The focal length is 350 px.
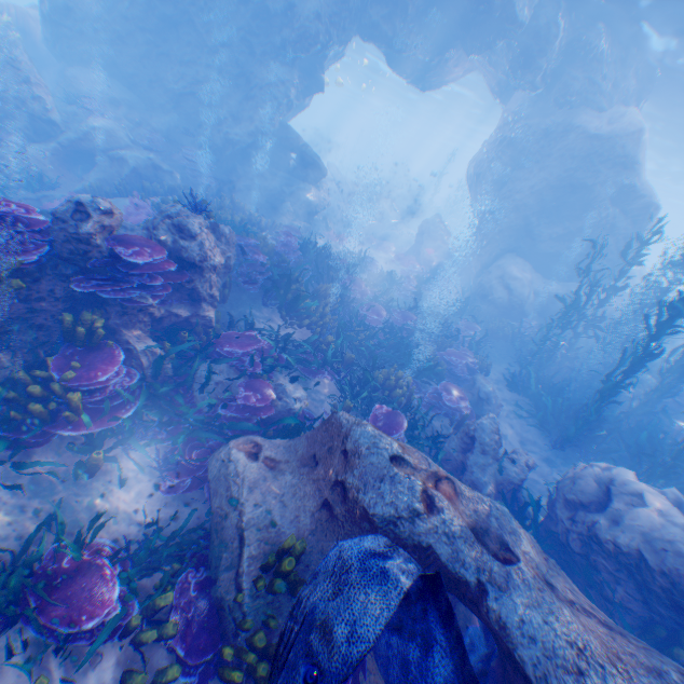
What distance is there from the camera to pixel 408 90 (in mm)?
37541

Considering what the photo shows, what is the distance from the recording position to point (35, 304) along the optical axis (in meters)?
5.36

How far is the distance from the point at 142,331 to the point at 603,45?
20.8 meters

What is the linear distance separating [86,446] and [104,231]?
3.34 meters

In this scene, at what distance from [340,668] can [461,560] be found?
7.36ft

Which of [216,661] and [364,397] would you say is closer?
[216,661]

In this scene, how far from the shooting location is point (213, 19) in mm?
15268

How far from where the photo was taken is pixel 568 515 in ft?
21.8

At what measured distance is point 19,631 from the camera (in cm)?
367

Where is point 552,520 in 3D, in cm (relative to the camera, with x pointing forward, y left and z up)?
(695, -424, -359)

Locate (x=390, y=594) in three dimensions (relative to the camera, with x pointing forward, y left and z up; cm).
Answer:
(273, -38, -200)

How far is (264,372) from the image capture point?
7.19 metres

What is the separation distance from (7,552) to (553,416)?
41.7ft

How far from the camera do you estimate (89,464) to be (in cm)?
486

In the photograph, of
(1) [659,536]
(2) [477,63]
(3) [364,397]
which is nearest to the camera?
(1) [659,536]

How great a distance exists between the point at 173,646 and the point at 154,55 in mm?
21727

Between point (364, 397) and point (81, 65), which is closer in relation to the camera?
point (364, 397)

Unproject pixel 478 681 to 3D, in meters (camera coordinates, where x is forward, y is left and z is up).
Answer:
(3.38, -1.33, -3.31)

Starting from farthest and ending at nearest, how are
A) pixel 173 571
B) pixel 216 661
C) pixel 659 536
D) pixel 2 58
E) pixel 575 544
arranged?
pixel 2 58
pixel 575 544
pixel 659 536
pixel 173 571
pixel 216 661

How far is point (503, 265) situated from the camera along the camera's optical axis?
17520mm

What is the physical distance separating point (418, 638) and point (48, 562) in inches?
164

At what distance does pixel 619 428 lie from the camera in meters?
10.9

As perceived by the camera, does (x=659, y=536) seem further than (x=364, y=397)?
No
